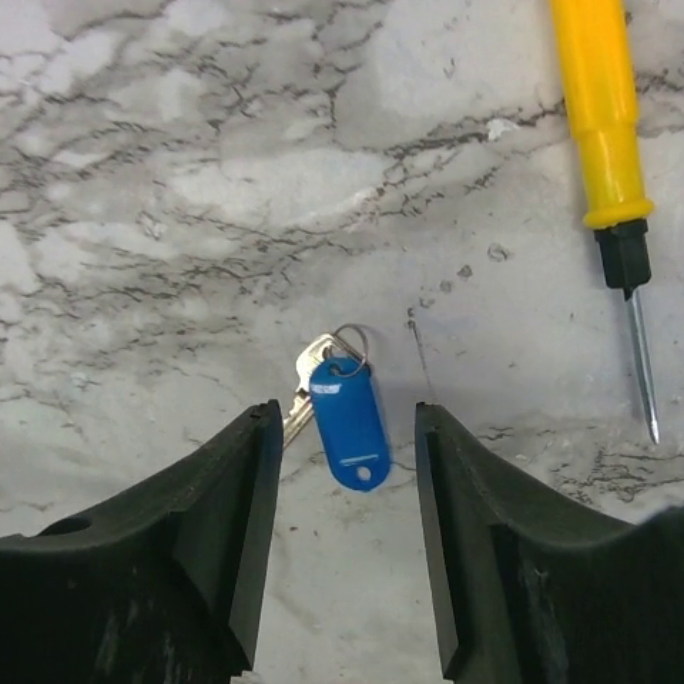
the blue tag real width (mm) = 21
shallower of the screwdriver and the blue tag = screwdriver
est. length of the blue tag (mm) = 48
